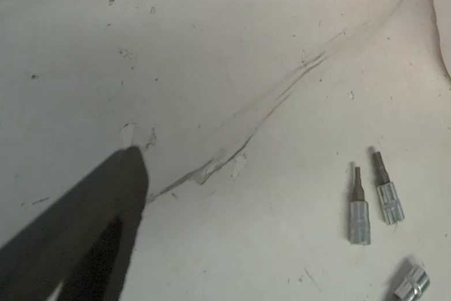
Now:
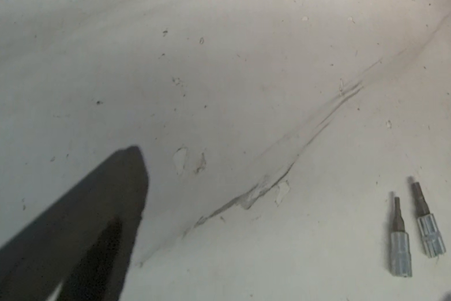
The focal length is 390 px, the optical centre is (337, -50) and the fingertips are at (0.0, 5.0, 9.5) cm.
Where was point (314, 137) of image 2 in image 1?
[274, 109]
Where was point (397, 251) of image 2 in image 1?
[356, 220]
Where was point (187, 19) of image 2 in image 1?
out of view
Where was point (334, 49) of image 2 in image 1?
[297, 20]
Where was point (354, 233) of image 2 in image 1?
[314, 204]
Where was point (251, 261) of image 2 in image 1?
[205, 236]
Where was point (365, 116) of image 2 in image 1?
[327, 87]
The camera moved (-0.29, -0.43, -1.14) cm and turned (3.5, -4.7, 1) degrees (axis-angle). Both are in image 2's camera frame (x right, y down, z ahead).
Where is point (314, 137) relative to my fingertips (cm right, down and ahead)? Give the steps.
Match in image 1: (274, 109)
Lens distortion: small
Without the rotation = (274, 109) rotated by (-3.5, 4.7, -1) degrees = (308, 137)
Shift in x = 308 - 314 = -6 px, too small to triangulate
Depth: about 22.9 cm
Right of the camera: about -1.3 cm
Down from the camera: about 10.2 cm
From the fingertips = (right, down, depth) - fingertips = (-1.3, 10.2, 22.9) - (0.0, 5.0, 9.5) = (-1.3, 5.2, 13.4) cm
Would the fingertips close on that exact spot? no
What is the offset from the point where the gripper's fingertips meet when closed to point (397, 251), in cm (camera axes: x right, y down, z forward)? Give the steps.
Match in image 1: (356, 220)
Lens distortion: small
Without the rotation = (356, 220) rotated by (-3.5, 4.7, -1) degrees = (395, 259)
Shift in y = 259 - 251 = 8 px, too small to triangulate
Depth: about 20.9 cm
Right of the camera: about 3.3 cm
Down from the camera: about 15.1 cm
From the fingertips = (right, down, depth) - fingertips = (3.3, 15.1, 20.9) - (0.0, 5.0, 9.5) = (3.3, 10.1, 11.4) cm
Would the fingertips close on that exact spot? no
